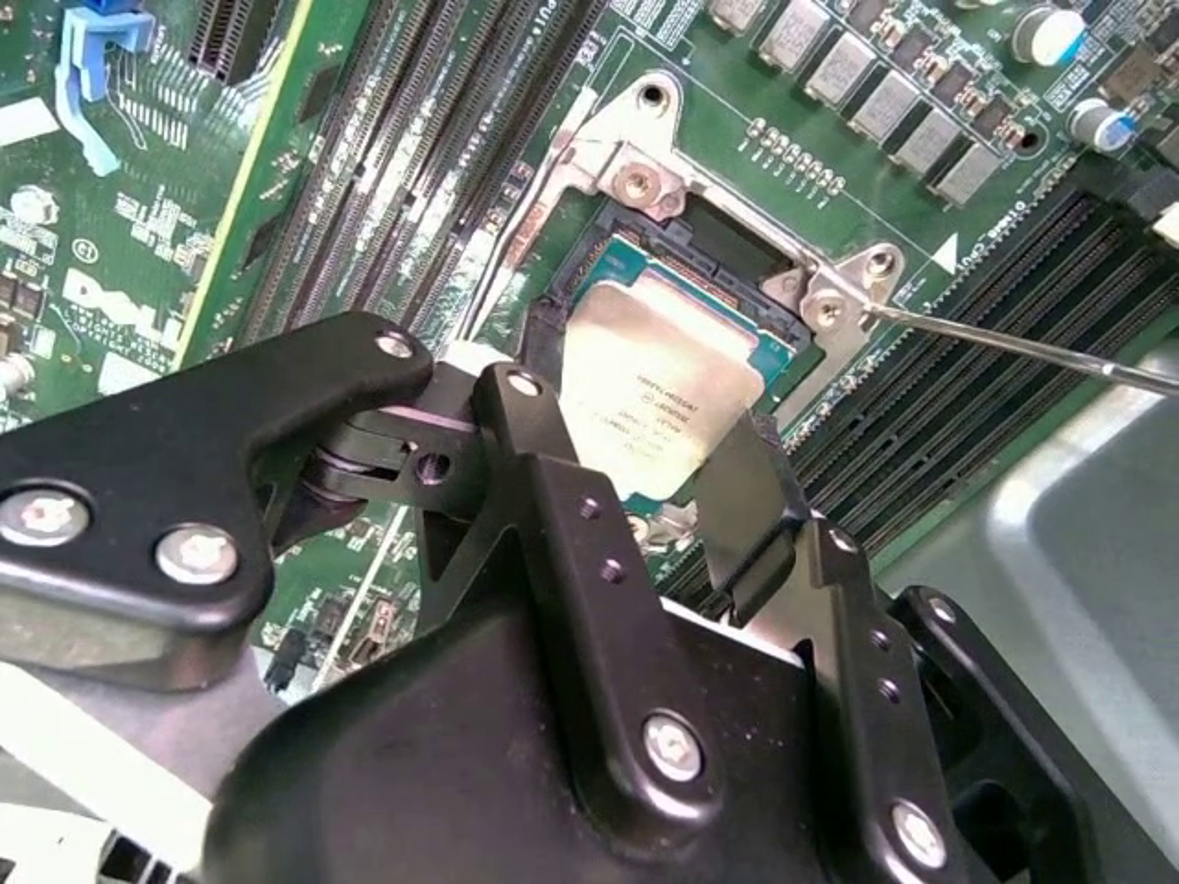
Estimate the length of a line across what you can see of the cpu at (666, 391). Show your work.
Real span: about 4.1 cm
Edge pixels: (570, 320), (725, 435)
Apparent span = sqrt((725 - 570)^2 + (435 - 320)^2) = 193 px
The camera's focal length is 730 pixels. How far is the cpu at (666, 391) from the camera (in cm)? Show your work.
Distance from the camera = focal length * real span / apparent span = 730 * 4.1 / 193 = 15.5 cm
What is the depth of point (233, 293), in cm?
13.4
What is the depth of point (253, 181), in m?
0.111
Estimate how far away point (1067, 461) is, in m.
0.168
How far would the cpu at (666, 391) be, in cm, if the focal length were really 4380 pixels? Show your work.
Distance from the camera = focal length * real span / apparent span = 4380 * 4.1 / 193 = 93.0 cm
